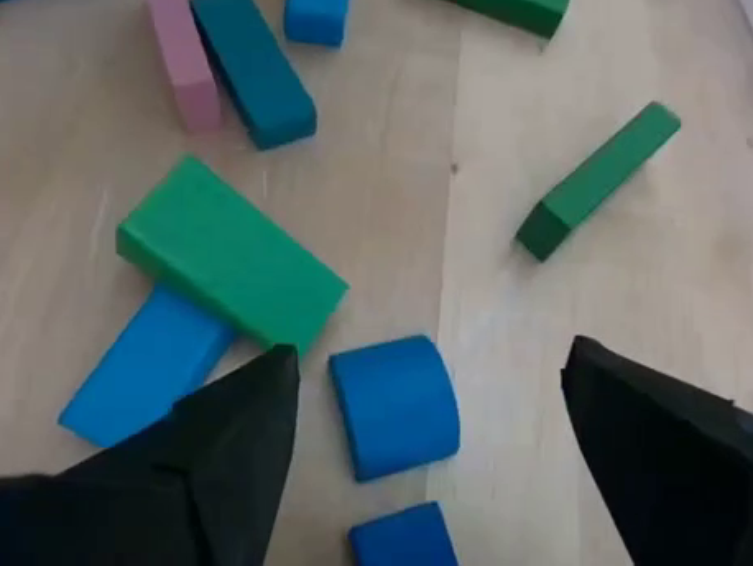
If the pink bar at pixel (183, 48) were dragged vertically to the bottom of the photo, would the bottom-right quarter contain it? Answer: no
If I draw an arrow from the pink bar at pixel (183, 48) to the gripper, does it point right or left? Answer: right
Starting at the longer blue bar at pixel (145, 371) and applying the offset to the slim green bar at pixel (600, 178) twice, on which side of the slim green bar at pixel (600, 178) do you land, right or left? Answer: right
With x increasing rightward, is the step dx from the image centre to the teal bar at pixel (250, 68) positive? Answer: no
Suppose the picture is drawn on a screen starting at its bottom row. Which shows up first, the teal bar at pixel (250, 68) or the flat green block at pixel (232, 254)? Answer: the flat green block
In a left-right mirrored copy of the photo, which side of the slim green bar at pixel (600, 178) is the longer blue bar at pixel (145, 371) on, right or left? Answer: right
